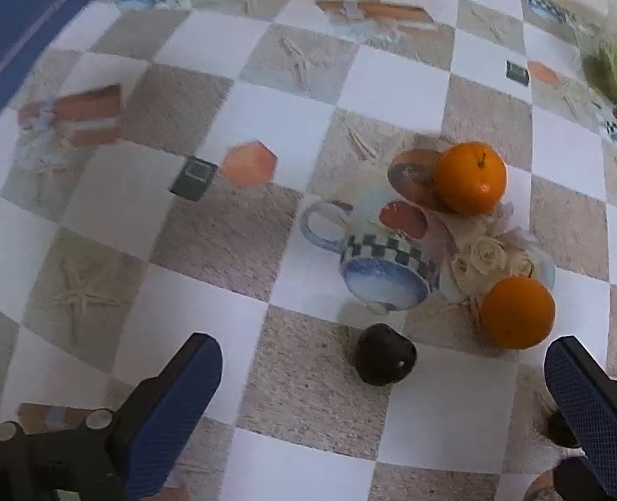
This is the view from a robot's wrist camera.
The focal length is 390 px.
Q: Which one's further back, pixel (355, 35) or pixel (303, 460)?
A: Pixel (355, 35).
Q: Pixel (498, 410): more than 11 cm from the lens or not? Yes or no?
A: Yes.
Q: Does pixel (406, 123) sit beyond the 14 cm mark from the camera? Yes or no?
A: Yes.
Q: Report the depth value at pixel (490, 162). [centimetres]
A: 18.2 cm.
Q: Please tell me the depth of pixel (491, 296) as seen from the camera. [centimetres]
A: 17.0 cm.
